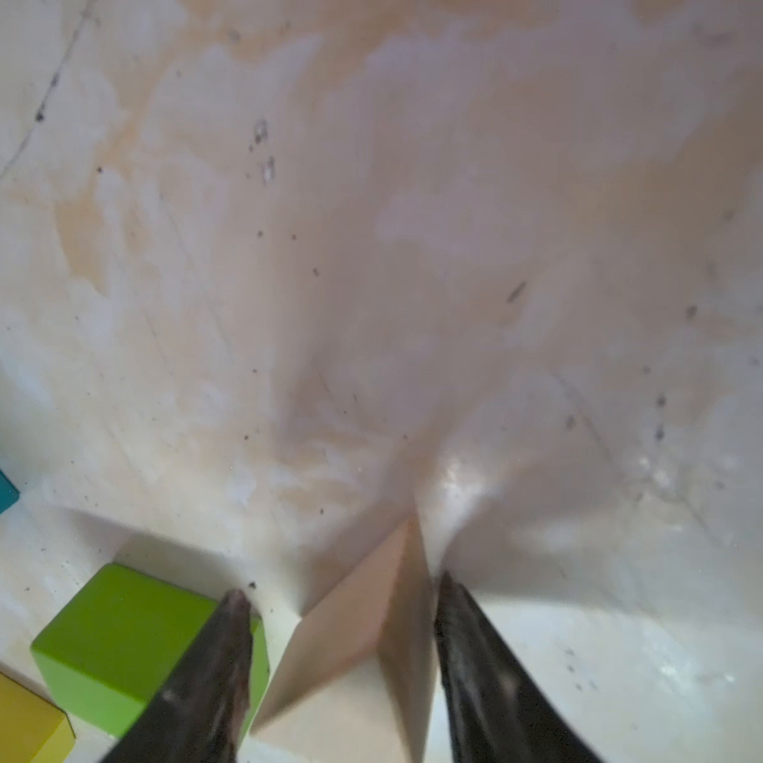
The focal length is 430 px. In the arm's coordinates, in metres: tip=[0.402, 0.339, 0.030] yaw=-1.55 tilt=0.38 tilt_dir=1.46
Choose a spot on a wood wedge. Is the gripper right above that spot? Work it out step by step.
Wood wedge: at (362, 650)
Going straight down, the gripper lands at: (347, 613)
Offset right in the image ≈ 0.007 m
Offset up in the image ≈ 0.011 m, after correcting for the viewing angle (in raw pixels, the point is below the landing spot)
Image right, in the arm's axes = (cos(yaw), sin(yaw)) = (cos(-1.55), sin(-1.55)) = (0.021, -1.000)
Image up, in the arm's axes = (-sin(yaw), cos(yaw)) = (1.000, 0.021)
Move = offset right × image right + offset up × image up = 0.007 × (0.021, -1.000) + 0.011 × (1.000, 0.021) = (0.011, -0.007) m
Goal = tip + move = (0.402, 0.339) + (0.011, -0.007) = (0.413, 0.332) m
Length of the move = √(0.011² + (-0.007)²) = 0.013 m
Lined up (within 0.02 m)? 0.013 < 0.02, so yes
